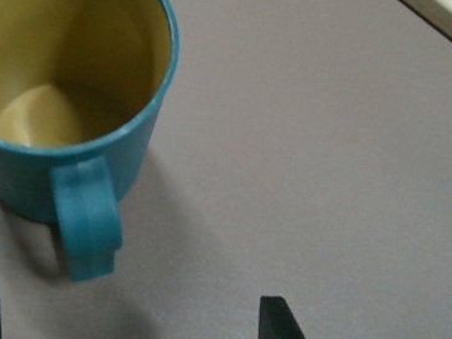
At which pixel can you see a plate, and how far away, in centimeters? There isn't a plate in this view.
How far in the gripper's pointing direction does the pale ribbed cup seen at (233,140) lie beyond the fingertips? I can't find the pale ribbed cup in this picture.
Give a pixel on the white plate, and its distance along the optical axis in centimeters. The camera can't see the white plate from here.
